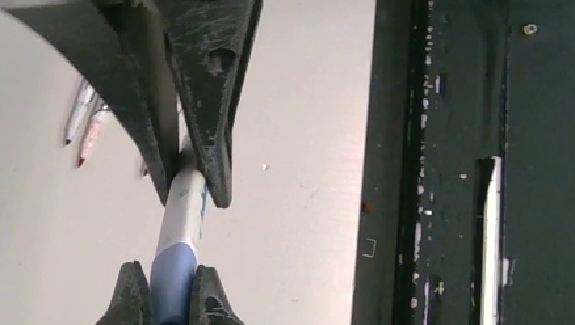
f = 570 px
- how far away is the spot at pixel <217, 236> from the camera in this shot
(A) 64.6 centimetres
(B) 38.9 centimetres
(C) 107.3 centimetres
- B
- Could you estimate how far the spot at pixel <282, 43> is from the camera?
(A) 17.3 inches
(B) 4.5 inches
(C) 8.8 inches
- A
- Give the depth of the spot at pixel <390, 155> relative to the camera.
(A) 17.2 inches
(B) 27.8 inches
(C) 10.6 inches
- A
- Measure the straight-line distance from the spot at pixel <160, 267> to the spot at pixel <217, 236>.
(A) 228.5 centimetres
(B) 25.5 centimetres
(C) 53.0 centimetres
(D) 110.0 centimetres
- B
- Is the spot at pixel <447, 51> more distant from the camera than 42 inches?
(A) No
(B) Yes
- A
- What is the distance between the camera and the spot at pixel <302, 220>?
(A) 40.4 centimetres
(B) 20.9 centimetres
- A
